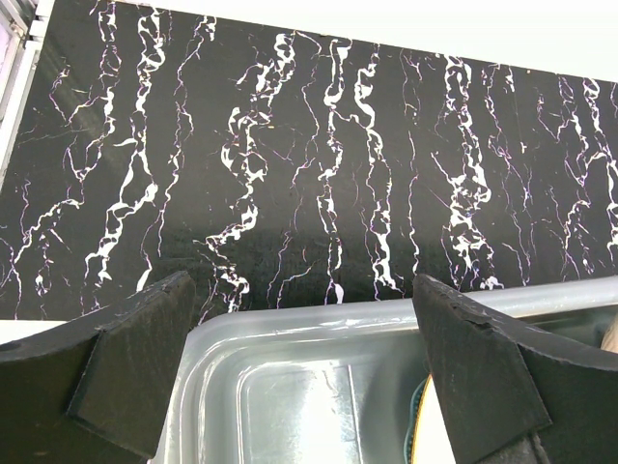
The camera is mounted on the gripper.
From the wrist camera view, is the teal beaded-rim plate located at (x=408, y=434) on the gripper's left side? Nope.
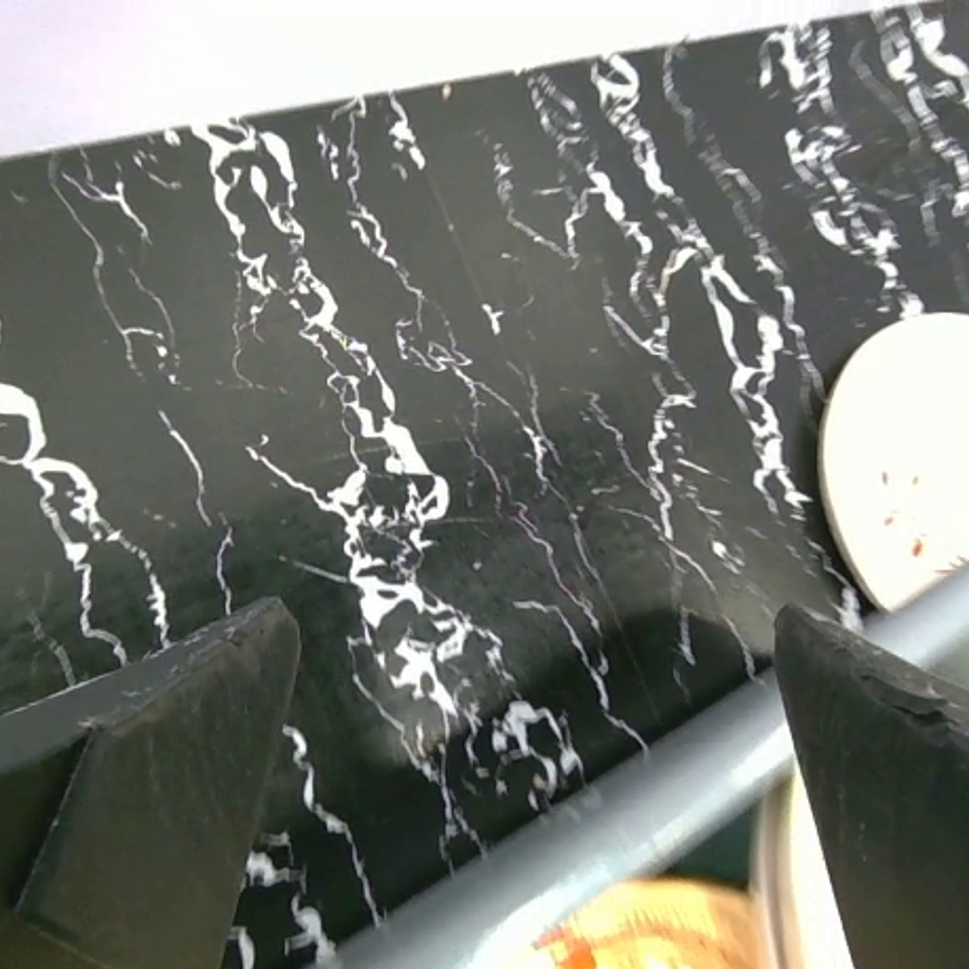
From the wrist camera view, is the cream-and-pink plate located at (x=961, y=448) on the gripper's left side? Nope.
